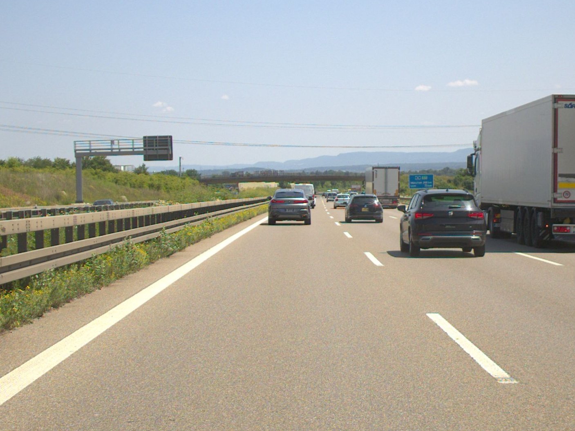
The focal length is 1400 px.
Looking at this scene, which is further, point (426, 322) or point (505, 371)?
point (426, 322)

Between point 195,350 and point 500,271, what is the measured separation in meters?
14.0

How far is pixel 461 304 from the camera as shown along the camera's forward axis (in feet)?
62.1

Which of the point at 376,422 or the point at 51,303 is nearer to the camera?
the point at 376,422

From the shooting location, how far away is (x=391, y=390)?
10.8 meters

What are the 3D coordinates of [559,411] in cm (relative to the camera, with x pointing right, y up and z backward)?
(192, -137, -986)

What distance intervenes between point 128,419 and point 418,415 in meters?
1.99

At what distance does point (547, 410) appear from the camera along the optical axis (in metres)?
9.86

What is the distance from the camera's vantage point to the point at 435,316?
17.2 meters

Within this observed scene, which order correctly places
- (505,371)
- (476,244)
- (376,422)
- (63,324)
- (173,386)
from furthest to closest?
(476,244) → (63,324) → (505,371) → (173,386) → (376,422)

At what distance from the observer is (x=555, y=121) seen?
3651cm

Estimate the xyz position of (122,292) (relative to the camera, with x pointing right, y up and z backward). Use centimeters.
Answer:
(-249, -116, -2123)

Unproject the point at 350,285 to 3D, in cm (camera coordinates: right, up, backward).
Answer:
(101, -113, -2258)

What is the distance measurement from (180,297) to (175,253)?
38.5 ft

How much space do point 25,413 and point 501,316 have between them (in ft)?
28.5

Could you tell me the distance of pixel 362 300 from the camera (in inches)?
770

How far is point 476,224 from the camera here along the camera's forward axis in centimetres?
3066

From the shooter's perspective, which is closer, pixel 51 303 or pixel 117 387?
pixel 117 387

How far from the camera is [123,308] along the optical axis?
1840 cm

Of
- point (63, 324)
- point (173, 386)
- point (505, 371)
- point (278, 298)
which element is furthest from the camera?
point (278, 298)

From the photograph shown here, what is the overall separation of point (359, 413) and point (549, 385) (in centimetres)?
217

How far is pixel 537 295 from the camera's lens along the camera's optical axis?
20.5 metres

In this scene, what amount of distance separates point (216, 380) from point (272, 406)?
4.67 ft
